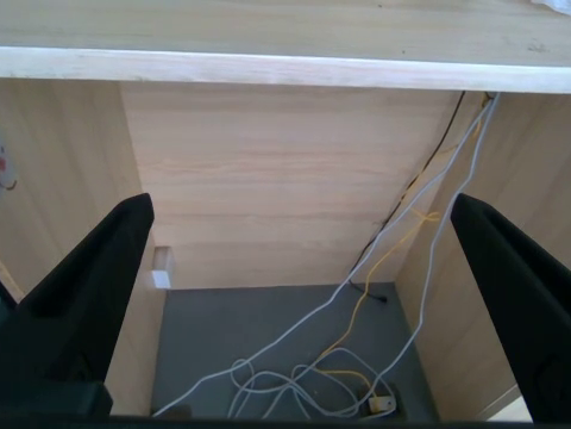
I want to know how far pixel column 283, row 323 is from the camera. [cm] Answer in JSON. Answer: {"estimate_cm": 105.6}
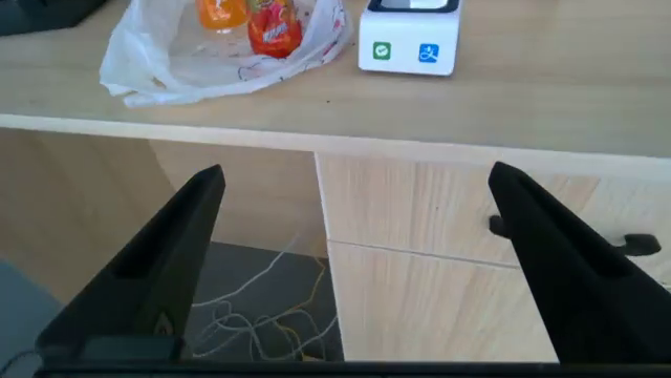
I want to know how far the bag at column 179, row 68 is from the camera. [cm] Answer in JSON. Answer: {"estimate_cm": 34.5}
